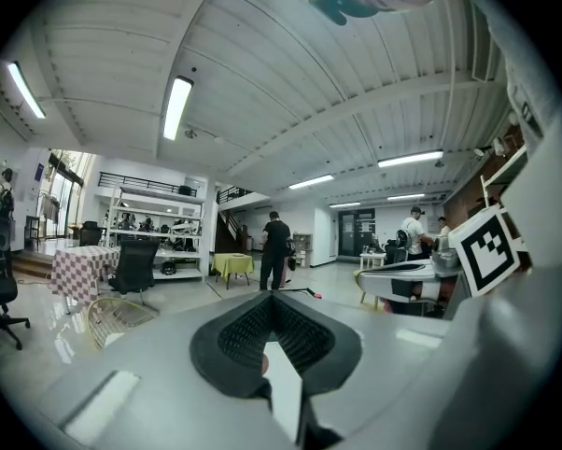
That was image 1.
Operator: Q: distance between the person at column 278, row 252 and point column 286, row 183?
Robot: ~2.7 m
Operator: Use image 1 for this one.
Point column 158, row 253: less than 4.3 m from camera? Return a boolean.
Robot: True
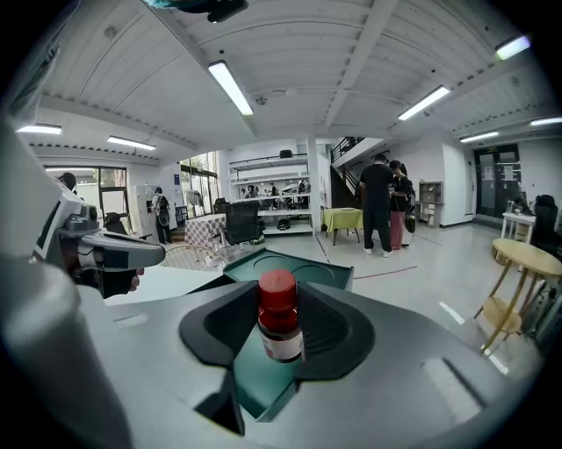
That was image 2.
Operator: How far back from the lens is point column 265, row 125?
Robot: ~3.0 m
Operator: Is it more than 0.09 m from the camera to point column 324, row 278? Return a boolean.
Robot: True
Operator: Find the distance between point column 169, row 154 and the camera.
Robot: ~3.5 m
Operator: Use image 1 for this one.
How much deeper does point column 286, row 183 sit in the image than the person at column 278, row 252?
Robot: ~1.9 m
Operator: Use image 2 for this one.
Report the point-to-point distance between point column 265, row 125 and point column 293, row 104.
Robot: ~1.0 m
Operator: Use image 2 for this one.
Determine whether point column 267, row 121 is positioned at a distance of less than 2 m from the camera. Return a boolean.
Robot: False
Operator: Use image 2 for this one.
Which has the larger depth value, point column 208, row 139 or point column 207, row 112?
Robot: Point column 208, row 139
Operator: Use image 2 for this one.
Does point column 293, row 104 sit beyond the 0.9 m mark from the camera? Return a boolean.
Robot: True
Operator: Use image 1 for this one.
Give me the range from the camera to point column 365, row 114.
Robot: ~1.6 m
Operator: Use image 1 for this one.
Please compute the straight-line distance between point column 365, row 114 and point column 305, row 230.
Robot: ~4.5 m
